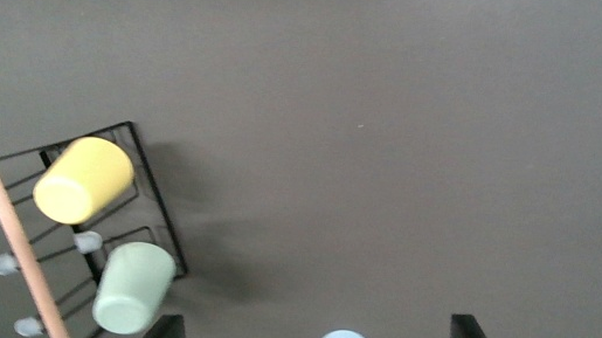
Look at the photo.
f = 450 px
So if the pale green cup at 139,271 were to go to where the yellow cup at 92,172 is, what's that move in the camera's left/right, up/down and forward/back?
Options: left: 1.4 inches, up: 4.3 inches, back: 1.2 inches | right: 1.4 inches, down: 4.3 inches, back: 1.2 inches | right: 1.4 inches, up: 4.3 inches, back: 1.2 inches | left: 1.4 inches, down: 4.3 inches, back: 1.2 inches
left: 1.4 inches, up: 4.3 inches, back: 1.2 inches
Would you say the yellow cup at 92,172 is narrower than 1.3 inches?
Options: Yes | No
No
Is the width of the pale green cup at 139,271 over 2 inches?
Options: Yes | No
Yes
